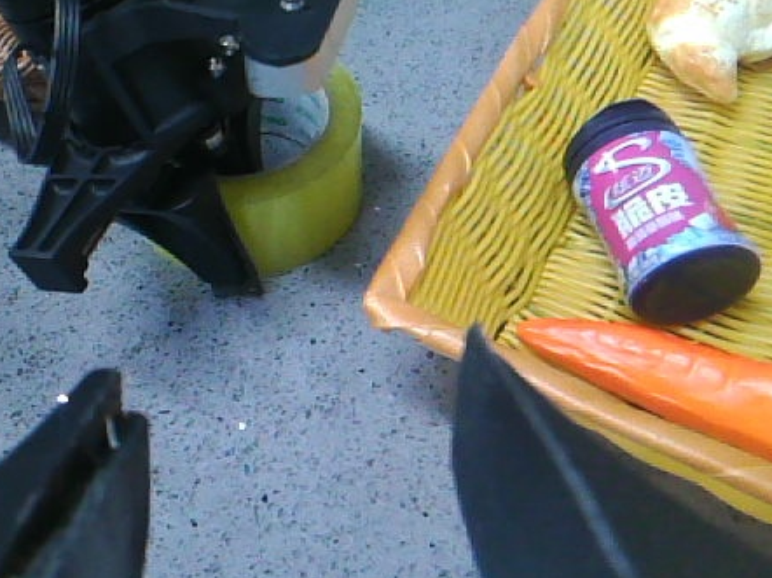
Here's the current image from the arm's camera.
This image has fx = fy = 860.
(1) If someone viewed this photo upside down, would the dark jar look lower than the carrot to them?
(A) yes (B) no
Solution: (A)
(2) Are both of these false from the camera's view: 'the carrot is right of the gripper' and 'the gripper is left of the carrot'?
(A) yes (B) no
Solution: (B)
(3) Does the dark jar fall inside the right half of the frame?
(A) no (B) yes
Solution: (B)
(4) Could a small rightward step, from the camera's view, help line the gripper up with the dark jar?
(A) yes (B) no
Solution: (A)
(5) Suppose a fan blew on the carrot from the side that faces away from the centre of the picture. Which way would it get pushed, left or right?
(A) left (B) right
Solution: (A)
